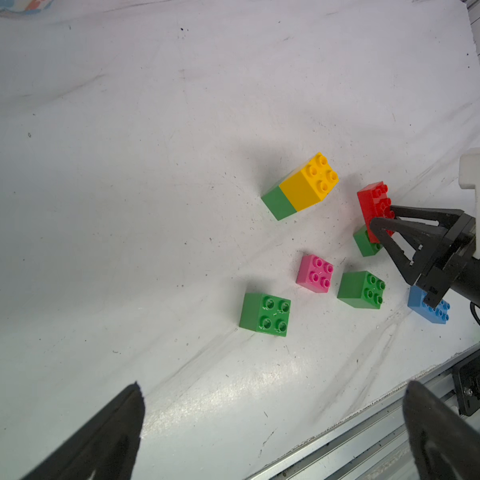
required lateral move for the green cube at pixel <366, 243>	Right
the green cube at pixel <366, 243> along-axis distance ahead of gripper	25 cm
